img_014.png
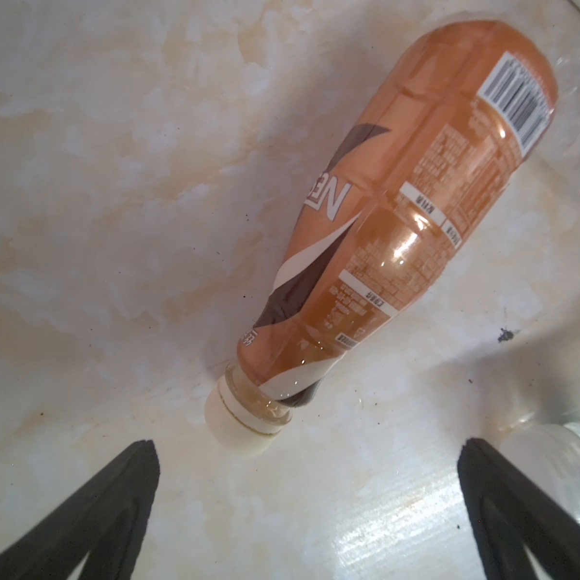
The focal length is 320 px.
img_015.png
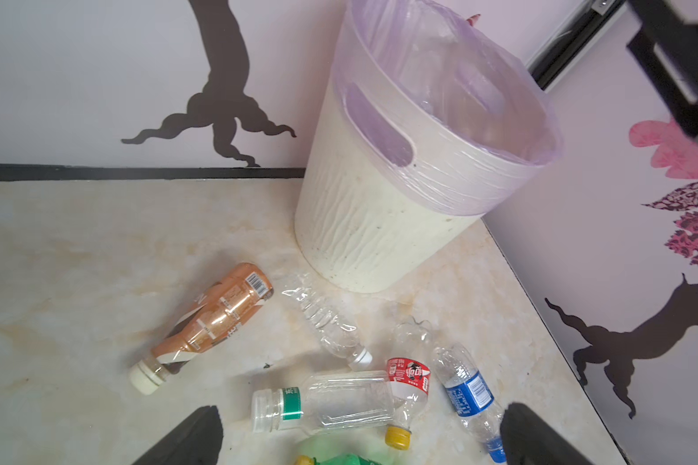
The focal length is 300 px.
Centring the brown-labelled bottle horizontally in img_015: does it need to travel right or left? right
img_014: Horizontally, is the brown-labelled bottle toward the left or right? right
